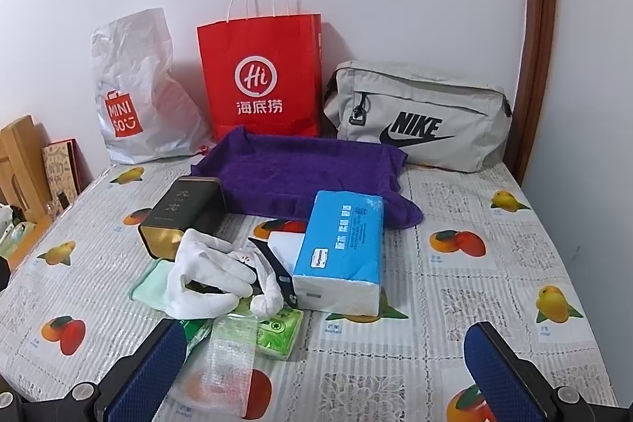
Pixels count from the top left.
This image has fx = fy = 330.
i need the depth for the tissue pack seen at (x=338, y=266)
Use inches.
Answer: Its depth is about 12.9 in.
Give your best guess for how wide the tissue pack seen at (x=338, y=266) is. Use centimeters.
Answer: About 8.6 cm, judging by the image.
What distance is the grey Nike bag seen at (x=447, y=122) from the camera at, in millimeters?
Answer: The grey Nike bag seen at (x=447, y=122) sits about 560 mm away.
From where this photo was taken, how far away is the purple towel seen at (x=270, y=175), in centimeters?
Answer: Estimated at 57.7 cm.
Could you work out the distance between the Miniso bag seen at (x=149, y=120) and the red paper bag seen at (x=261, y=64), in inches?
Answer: Roughly 9.7 in in a straight line.
